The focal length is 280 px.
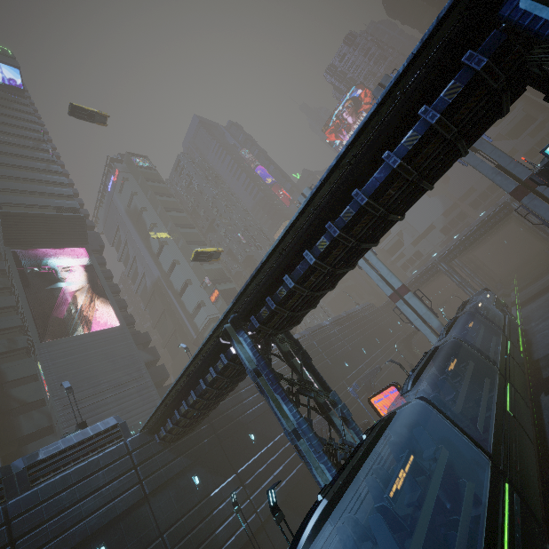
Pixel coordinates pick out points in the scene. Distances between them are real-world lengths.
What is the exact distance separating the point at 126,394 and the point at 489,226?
58046 millimetres

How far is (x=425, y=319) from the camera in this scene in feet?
97.0

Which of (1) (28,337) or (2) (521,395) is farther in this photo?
(1) (28,337)

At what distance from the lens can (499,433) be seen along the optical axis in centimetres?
1116

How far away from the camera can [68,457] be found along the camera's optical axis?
17337mm

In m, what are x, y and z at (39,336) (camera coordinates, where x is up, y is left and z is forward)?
(-10.57, 40.24, 48.44)

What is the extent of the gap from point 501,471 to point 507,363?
1089 centimetres

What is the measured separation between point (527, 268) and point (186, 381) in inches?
3601

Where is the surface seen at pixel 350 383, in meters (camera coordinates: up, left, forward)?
(-13.69, -9.53, 35.70)

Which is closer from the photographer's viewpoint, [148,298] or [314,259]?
[314,259]

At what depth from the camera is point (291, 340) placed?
14.6m

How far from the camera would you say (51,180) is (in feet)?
142

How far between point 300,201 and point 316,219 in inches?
1147

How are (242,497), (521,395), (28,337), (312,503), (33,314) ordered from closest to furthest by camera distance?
(521,395) → (242,497) → (312,503) → (28,337) → (33,314)

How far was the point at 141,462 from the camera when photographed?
1881cm

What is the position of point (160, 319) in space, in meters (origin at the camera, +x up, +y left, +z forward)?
(-11.12, 28.32, 70.27)

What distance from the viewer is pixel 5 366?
97.7ft

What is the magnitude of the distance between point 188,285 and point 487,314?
2003 inches

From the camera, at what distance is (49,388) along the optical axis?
2788 centimetres

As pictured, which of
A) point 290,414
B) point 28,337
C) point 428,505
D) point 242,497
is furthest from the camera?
point 28,337

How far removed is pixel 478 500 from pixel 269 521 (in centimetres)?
1753

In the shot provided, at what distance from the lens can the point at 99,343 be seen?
3356cm

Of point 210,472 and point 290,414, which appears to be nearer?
point 290,414
